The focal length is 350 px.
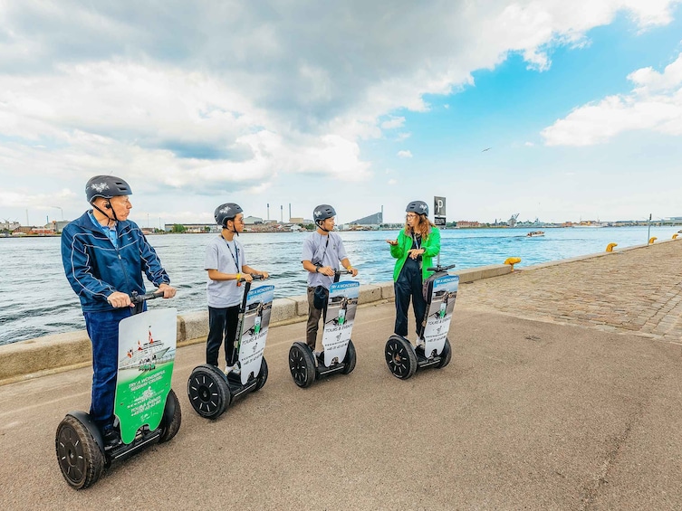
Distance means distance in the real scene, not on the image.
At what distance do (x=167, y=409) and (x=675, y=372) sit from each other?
561 centimetres

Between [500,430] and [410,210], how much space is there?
253 cm

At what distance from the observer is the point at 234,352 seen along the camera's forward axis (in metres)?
3.66

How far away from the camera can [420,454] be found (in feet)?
9.04

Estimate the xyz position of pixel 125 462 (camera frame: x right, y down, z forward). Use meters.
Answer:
(-1.66, 1.60, 2.72)

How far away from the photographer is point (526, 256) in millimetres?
40835

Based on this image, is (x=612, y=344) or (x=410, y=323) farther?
(x=410, y=323)

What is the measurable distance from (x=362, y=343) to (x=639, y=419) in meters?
3.35

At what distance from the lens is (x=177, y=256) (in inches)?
1852

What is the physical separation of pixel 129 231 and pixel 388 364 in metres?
3.14

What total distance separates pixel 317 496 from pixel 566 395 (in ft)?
9.49

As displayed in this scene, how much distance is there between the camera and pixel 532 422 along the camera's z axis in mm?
3206

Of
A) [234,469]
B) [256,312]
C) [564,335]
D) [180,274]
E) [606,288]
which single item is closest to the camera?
[234,469]

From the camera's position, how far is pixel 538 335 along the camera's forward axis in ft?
19.0

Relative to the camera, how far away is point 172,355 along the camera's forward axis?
2740 mm

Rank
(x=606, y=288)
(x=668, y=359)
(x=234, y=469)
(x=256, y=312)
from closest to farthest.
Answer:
(x=234, y=469), (x=256, y=312), (x=668, y=359), (x=606, y=288)

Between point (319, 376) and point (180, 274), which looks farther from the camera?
point (180, 274)

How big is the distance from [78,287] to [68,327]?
13047 millimetres

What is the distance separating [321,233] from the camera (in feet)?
14.9

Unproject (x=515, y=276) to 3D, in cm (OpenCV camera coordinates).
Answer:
(635, 77, 1292)

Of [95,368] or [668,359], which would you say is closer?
[95,368]

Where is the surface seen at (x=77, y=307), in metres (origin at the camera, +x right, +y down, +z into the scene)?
(-12.49, 2.46, 16.71)

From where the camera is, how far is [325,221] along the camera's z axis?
4.40 metres
